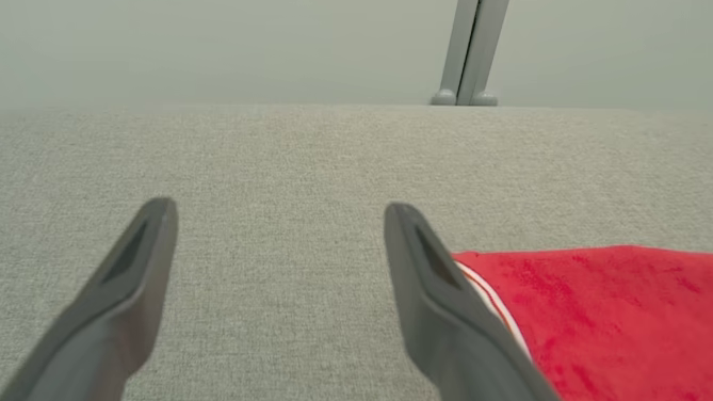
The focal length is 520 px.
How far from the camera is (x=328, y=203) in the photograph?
1.104 feet

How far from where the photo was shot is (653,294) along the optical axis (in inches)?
9.73

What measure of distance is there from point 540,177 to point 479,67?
0.51m

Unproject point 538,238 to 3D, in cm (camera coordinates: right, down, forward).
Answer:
(10.6, 2.2, 33.1)

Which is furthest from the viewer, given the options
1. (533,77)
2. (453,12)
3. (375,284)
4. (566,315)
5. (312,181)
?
(533,77)

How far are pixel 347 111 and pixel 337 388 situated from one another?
293 millimetres

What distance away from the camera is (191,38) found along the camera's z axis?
75.5 centimetres

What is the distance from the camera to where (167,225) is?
9.1cm

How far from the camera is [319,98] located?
2.778 ft

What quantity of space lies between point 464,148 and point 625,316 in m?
0.20

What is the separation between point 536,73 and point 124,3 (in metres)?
0.65

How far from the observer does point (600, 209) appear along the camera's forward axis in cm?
36.3

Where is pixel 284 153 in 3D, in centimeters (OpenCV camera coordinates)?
(-5.4, -3.7, 38.4)

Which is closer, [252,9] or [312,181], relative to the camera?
[312,181]

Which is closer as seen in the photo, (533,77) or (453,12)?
(453,12)

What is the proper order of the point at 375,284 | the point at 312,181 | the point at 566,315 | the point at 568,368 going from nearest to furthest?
the point at 568,368, the point at 566,315, the point at 375,284, the point at 312,181

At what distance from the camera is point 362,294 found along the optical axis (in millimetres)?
275

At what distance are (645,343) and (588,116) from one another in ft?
1.08

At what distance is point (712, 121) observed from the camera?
53.7cm

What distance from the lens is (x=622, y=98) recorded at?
0.92m

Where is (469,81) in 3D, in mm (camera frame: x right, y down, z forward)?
(178, -193, 873)

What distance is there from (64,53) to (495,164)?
0.67 metres
